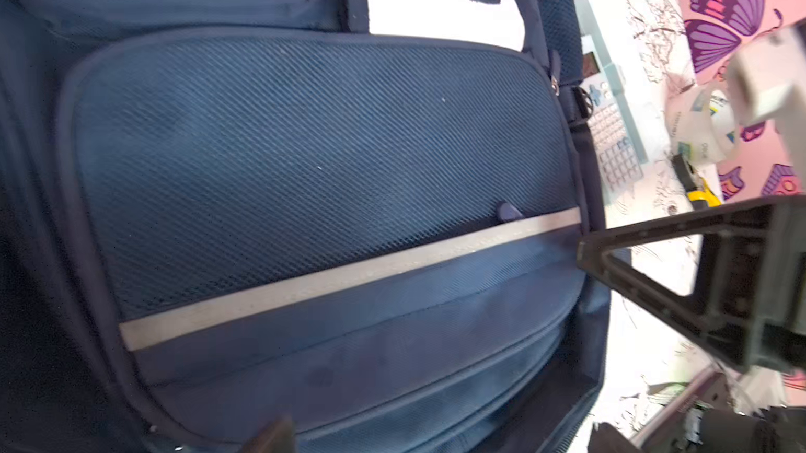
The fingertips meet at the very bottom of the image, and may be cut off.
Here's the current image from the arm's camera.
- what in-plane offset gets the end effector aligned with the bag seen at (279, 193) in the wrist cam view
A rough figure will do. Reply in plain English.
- 6 centimeters left and 4 centimeters up to line up with the bag seen at (279, 193).
